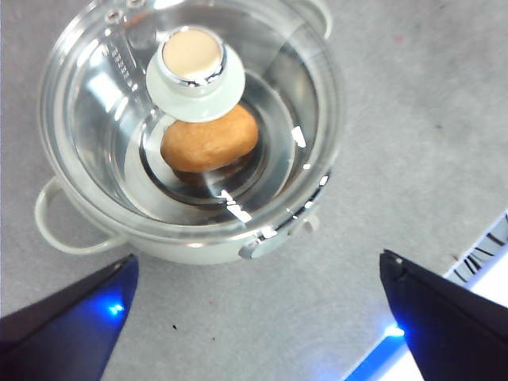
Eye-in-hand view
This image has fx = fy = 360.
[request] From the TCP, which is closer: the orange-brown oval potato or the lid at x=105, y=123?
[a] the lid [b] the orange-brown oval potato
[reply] [b]
